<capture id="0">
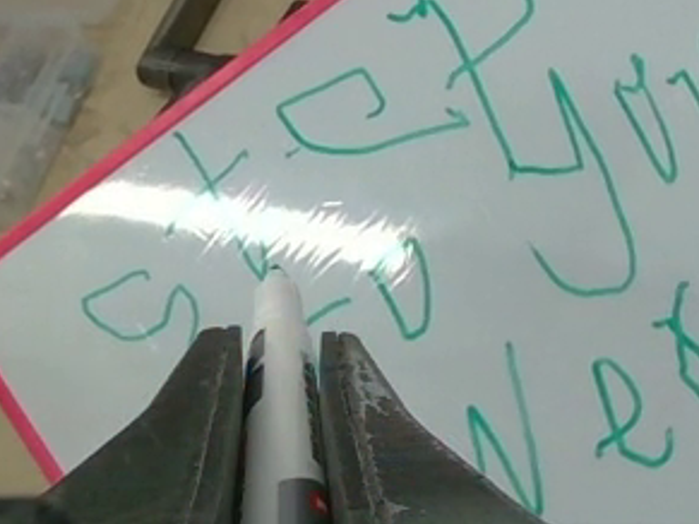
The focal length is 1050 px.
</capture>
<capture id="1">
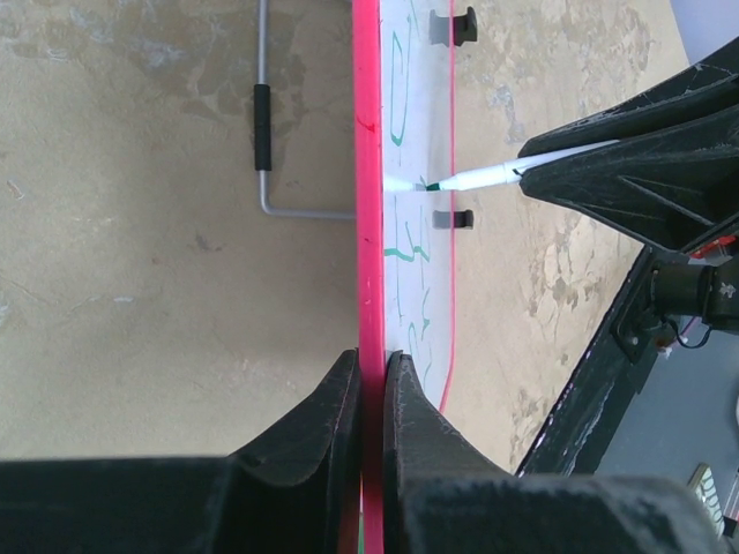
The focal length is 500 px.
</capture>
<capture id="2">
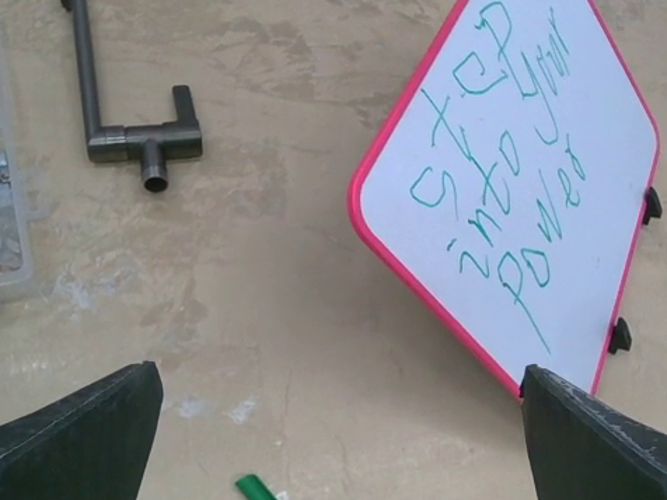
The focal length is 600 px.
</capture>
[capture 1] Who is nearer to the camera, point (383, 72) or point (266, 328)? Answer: Looks like point (383, 72).
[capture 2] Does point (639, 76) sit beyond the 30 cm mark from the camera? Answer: Yes
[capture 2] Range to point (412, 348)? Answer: Around 47.2 cm.
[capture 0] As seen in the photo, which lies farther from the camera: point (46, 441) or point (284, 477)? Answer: Point (46, 441) is further.
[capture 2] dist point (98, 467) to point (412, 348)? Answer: Around 37.6 cm.
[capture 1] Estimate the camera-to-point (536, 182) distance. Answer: That's 20.3 cm.
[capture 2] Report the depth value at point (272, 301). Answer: 47.1 cm or so.
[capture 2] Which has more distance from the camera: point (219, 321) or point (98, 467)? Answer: It would be point (219, 321).
